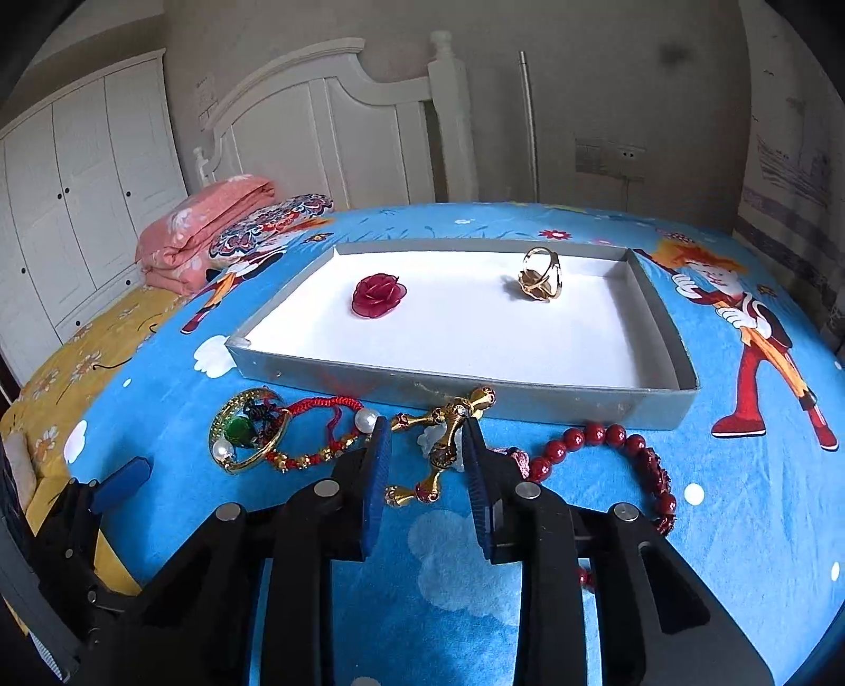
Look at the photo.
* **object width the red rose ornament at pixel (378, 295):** 4.4 cm
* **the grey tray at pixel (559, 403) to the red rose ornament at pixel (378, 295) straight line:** 16.0 cm
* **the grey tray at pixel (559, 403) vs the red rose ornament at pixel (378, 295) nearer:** the grey tray
